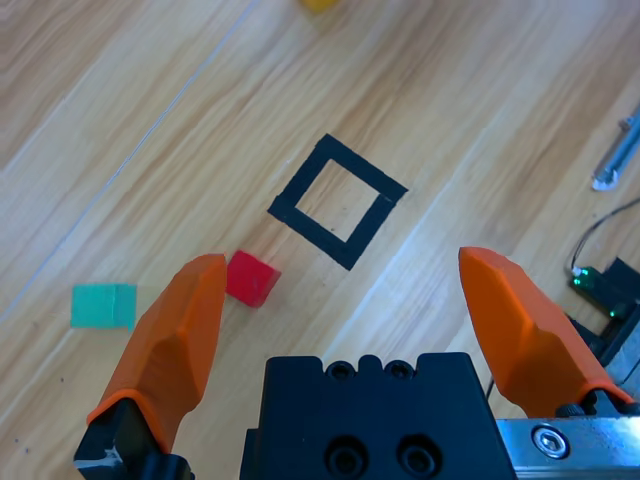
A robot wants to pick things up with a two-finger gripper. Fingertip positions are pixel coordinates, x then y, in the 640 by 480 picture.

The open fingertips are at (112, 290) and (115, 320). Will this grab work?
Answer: No

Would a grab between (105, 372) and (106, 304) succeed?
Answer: No

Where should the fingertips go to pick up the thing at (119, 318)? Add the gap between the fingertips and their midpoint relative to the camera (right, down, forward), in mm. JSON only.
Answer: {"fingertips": [[82, 340], [141, 270]], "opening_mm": 89, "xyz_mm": [-203, 61, 383]}

